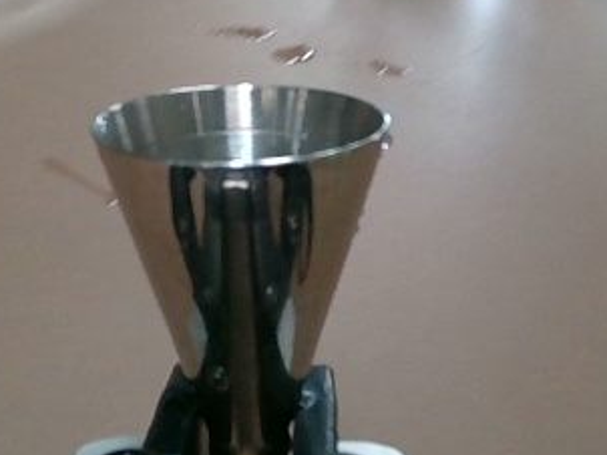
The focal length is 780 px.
Estimate how far from the lens the spot at column 226, row 105 is.
Answer: Roughly 0.139 m.
What's the z-distance of the spot at column 105, row 302 from the camera?
Answer: Roughly 0.319 m.
Is the gap between the camera and the spot at column 69, row 407 smaller than 0.18 m?
Answer: No.
The spot at column 382, row 377 is how far from the camera?
Answer: Roughly 0.301 m.
Distance from camera: which is greater, the spot at column 240, row 403 or the spot at column 402, row 409?
Answer: The spot at column 402, row 409.
Estimate how far from the lens the spot at column 25, row 204 is.
Answer: Roughly 0.377 m.
Using depth, how far is the spot at column 402, row 409 from the spot at column 226, row 105?
Answer: Roughly 0.178 m.
